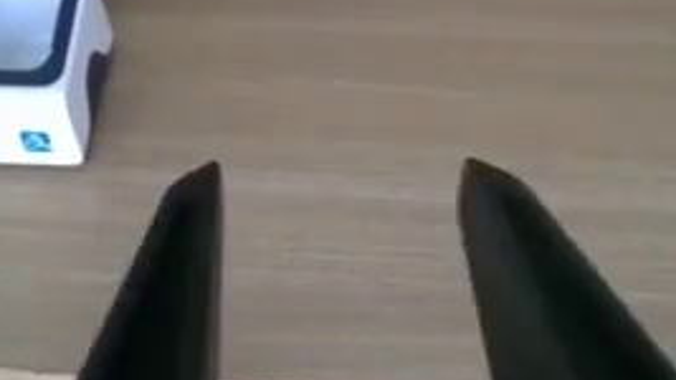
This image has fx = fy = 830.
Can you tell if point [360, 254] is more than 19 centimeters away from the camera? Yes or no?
Yes
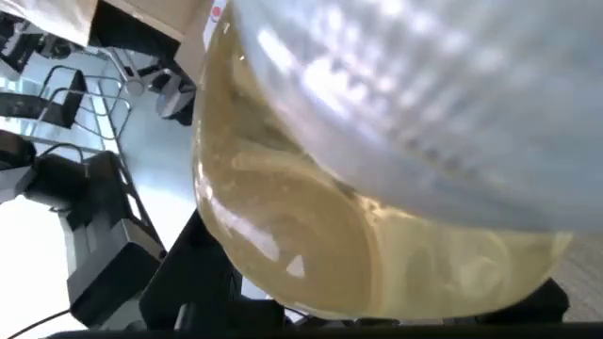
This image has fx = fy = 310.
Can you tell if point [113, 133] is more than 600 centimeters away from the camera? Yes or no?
No
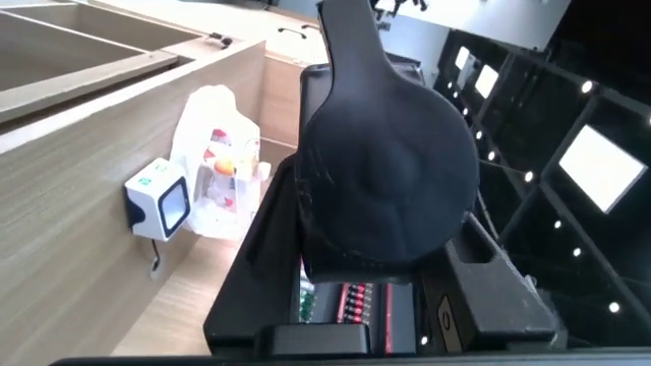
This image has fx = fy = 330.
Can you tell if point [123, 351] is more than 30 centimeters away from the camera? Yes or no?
Yes
